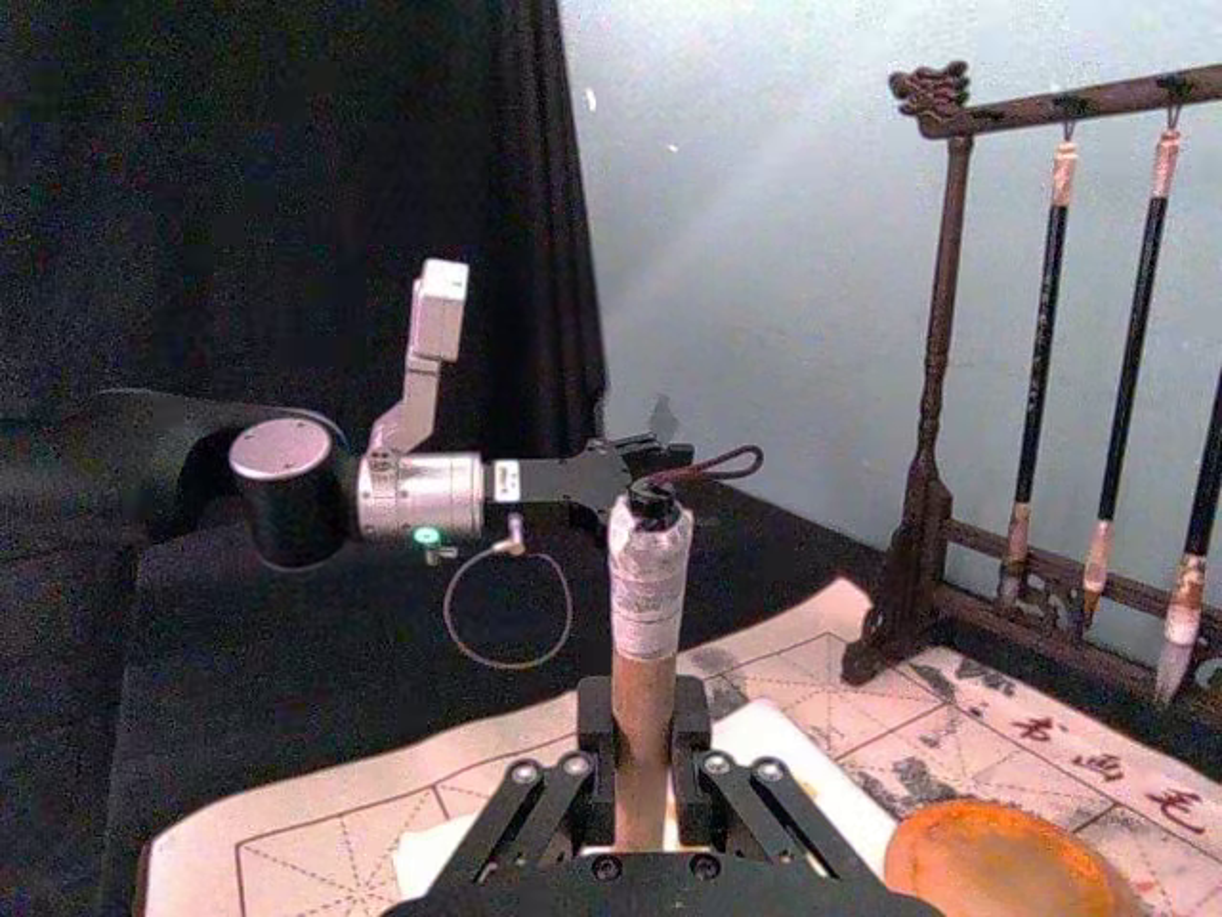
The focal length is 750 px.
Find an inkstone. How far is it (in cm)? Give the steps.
Pixel: (991, 864)
Endpoints: (884, 856), (1102, 856)
Size in pixels = 1102 - 884 = 218 px
Real size ~ 9.3 cm
Depth = focal length * real size / size in pixels = 750 * 9.3 / 218 = 32.0 cm
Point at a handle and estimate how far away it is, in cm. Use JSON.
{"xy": [648, 633], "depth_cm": 12.9}
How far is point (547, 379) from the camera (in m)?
1.084
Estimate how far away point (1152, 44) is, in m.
0.432
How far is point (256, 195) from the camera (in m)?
0.903
